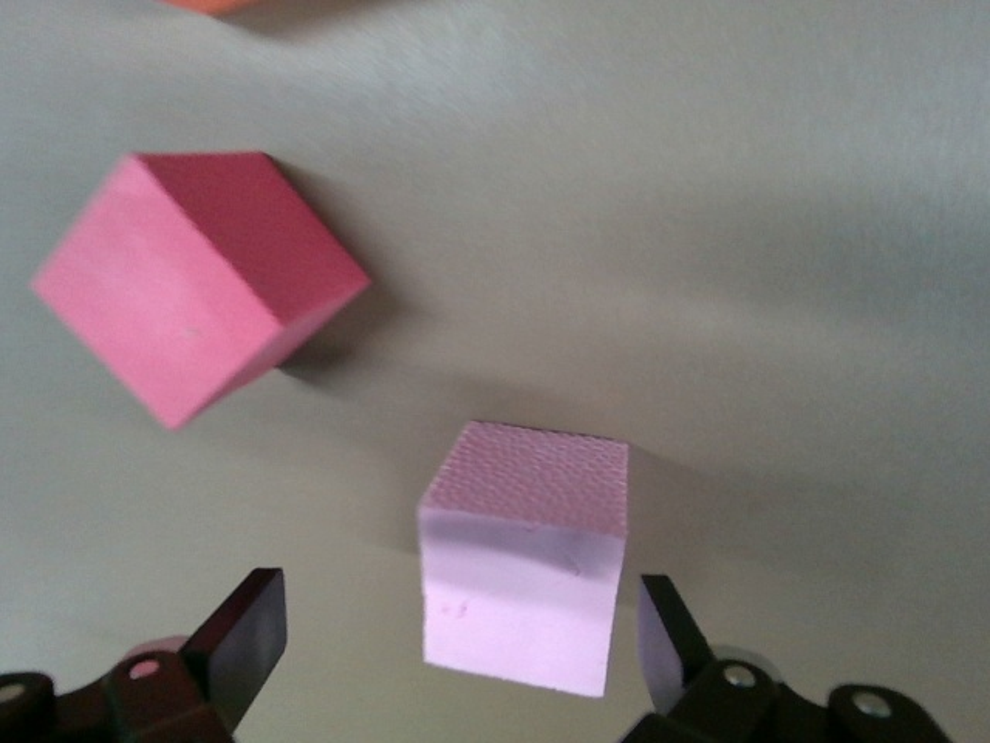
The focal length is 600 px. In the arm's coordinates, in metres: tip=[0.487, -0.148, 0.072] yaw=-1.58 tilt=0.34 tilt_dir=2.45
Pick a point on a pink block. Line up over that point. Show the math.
Pink block: pixel (526, 581)
Spot straight below the gripper: (477, 566)
Offset right in the picture: about 0.015 m
Offset up in the picture: about -0.003 m
Picture right, in the arm's axes = (cos(yaw), sin(yaw)) = (cos(-1.58), sin(-1.58)) = (-0.009, -1.000)
Picture up, in the arm's axes = (-sin(yaw), cos(yaw)) = (1.000, -0.009)
Move = offset right * picture right + offset up * picture up = 0.015 * (-0.009, -1.000) + (-0.003) * (1.000, -0.009) = (-0.003, -0.015) m
Target = tip + move = (0.487, -0.148) + (-0.003, -0.015) = (0.484, -0.163) m
Length of the move = sqrt((-0.003)^2 + (-0.015)^2) = 0.015 m
Lined up to begin with (within 0.02 m)? 0.015 < 0.02, so yes
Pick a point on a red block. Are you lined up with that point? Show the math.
Red block: pixel (195, 280)
Spot straight below the gripper: (477, 566)
Offset right in the picture: about -0.078 m
Offset up in the picture: about 0.084 m
Picture right, in the arm's axes = (cos(yaw), sin(yaw)) = (cos(-1.58), sin(-1.58)) = (-0.009, -1.000)
Picture up, in the arm's axes = (-sin(yaw), cos(yaw)) = (1.000, -0.009)
Move = offset right * picture right + offset up * picture up = -0.078 * (-0.009, -1.000) + 0.084 * (1.000, -0.009) = (0.085, 0.077) m
Target = tip + move = (0.487, -0.148) + (0.085, 0.077) = (0.572, -0.071) m
Length of the move = sqrt(0.085^2 + 0.077^2) = 0.115 m
Lined up (within 0.02 m)? 0.115 >= 0.02, so no
